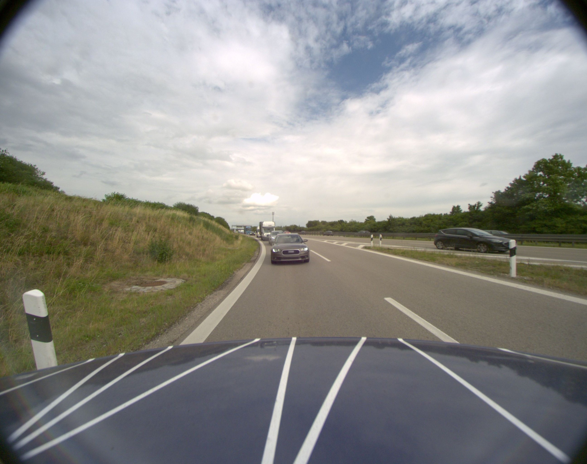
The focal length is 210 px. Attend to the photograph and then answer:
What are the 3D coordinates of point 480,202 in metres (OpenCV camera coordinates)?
(35.79, -6.03, 39.63)

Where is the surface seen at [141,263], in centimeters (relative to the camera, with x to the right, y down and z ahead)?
(-667, 128, 899)

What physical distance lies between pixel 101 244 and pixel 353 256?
12.2m

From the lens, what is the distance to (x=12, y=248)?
5.63 metres

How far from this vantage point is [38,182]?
1399 inches

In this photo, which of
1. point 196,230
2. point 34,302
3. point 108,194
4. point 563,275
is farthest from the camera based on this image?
point 108,194

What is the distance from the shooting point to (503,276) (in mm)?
6429

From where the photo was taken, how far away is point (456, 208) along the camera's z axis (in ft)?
144

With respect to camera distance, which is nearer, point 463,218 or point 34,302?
point 34,302

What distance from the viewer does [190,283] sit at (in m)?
7.14

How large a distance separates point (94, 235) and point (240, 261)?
20.0 ft

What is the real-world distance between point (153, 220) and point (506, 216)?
1880 inches

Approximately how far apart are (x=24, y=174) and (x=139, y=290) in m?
47.5

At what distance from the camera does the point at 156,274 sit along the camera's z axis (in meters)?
7.94

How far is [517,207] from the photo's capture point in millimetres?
31169

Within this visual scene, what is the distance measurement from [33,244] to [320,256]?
38.7ft

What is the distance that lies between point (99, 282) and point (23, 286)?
1503 millimetres

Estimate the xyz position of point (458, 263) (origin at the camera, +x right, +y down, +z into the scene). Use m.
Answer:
(7.21, 1.28, 9.05)

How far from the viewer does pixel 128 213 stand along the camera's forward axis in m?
14.1

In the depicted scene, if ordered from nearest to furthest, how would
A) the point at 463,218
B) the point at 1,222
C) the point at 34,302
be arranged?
the point at 34,302
the point at 1,222
the point at 463,218

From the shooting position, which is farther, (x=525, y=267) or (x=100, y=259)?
(x=525, y=267)

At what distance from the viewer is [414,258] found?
10.2 metres
